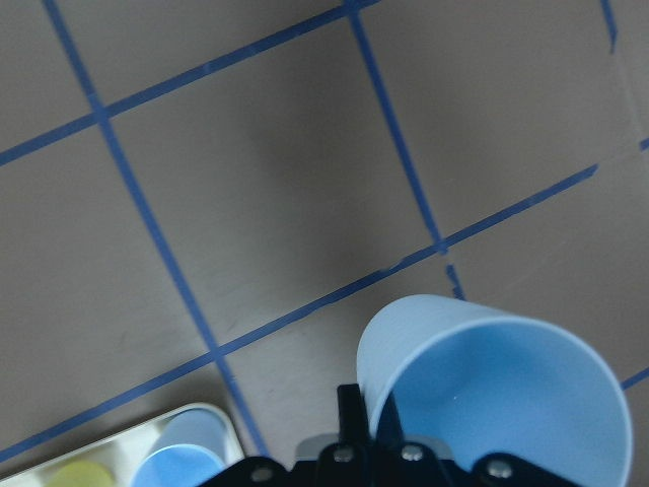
How far does the camera sit from the point at (x=17, y=121), in mm? Answer: 397
Measure the point at (x=181, y=468) to the point at (x=329, y=409), straight line. (in mm) Answer: 148
depth of the point at (x=316, y=54)
(in mm) Answer: 429
What's the depth to the point at (x=491, y=207), in mm? Answer: 474
What's the distance between the point at (x=316, y=54) and the point at (x=17, y=121), in mm? Answer: 264
Tell me the distance from the viewpoint to the point at (x=181, y=468). (in mm) Answer: 431
Could you work out the distance between the point at (x=82, y=168) and the point at (x=491, y=207), in mm? Answer: 385
Determine whether the point at (x=122, y=364) is located at a distance greater than 600 mm from the camera. Answer yes or no. Answer: no
